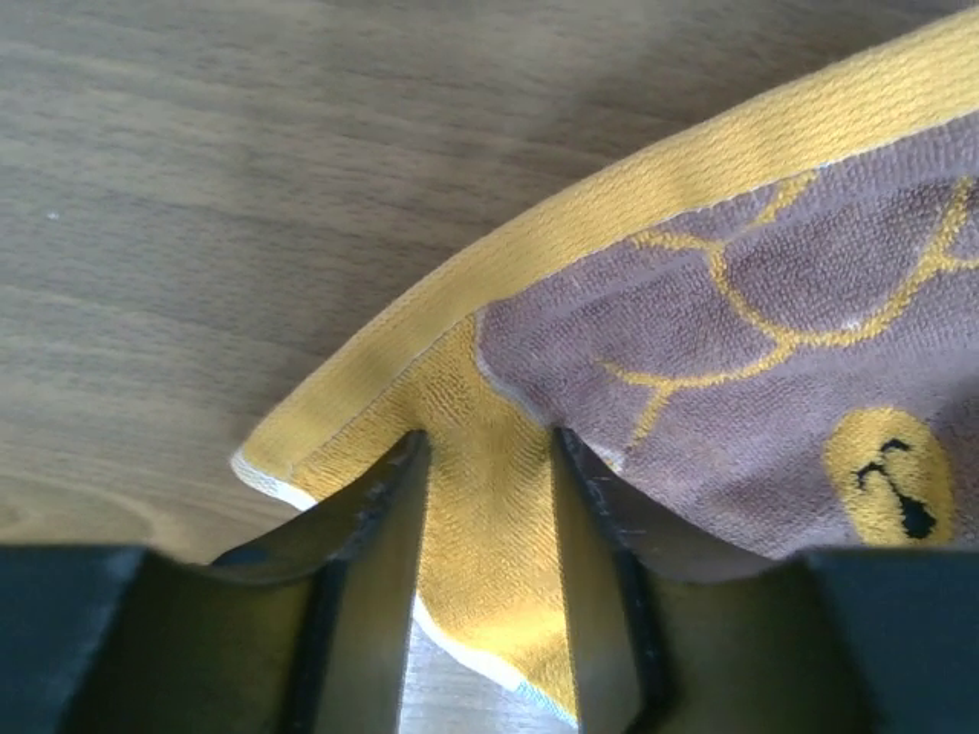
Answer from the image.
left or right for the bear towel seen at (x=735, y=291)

Right.

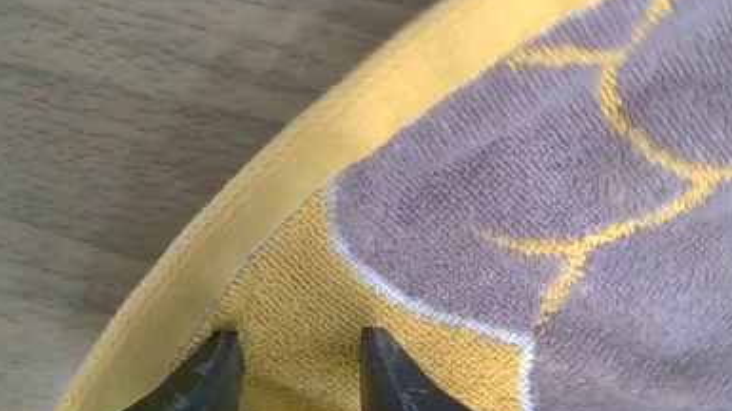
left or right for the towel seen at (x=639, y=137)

Right.

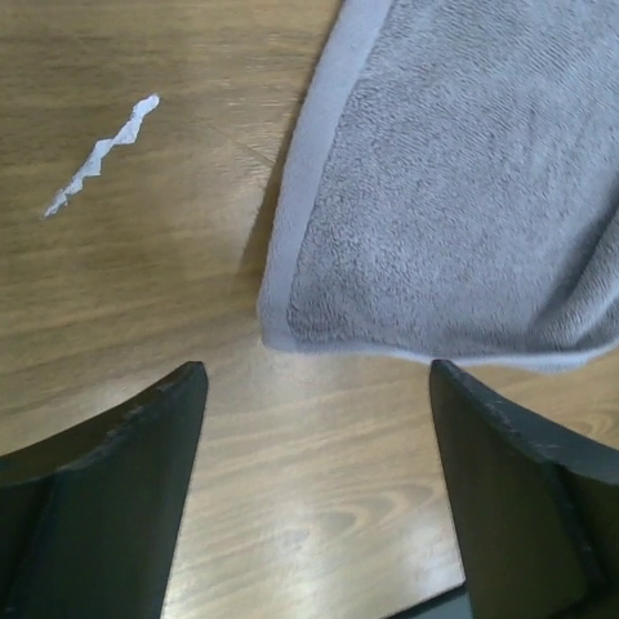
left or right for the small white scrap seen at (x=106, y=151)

Left.

